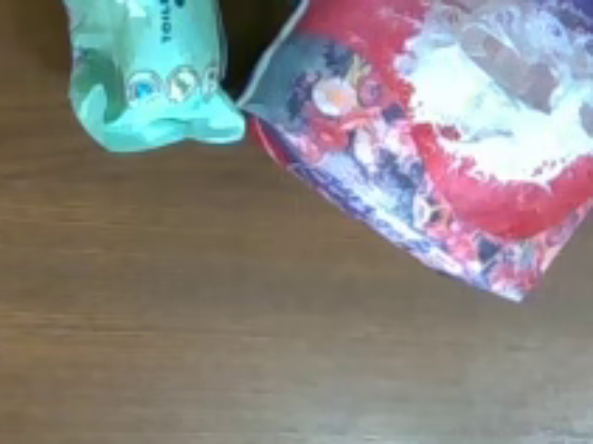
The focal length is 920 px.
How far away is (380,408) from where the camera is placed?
0.426m

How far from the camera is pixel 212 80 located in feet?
1.067

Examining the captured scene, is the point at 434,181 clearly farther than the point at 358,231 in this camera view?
No

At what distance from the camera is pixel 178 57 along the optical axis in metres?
0.316

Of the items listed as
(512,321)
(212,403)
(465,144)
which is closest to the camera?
(465,144)

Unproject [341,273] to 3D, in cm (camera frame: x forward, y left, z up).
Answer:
(40.7, -1.7, -2.2)

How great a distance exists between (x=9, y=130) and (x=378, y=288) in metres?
0.173

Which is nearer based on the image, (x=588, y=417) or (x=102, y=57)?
(x=102, y=57)

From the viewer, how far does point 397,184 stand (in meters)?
0.342

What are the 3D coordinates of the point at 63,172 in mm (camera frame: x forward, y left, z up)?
(357, 93, 20)

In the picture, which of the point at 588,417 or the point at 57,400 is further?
the point at 588,417

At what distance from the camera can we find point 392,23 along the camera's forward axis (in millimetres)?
329

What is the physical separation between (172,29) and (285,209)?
0.106 m

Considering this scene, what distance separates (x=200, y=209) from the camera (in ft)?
1.245

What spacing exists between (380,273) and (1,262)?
16.4 cm

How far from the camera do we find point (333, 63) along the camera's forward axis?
329 millimetres

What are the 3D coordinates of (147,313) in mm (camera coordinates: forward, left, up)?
(380, 63, -38)

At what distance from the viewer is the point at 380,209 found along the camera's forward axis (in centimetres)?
34.7

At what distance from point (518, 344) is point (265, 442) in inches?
4.87

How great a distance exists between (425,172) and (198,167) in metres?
0.091

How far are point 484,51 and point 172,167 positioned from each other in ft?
0.408

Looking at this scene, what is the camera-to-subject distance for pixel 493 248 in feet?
1.191

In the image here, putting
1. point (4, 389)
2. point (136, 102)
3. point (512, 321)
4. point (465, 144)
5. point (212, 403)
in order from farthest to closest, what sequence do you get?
point (512, 321)
point (212, 403)
point (4, 389)
point (465, 144)
point (136, 102)
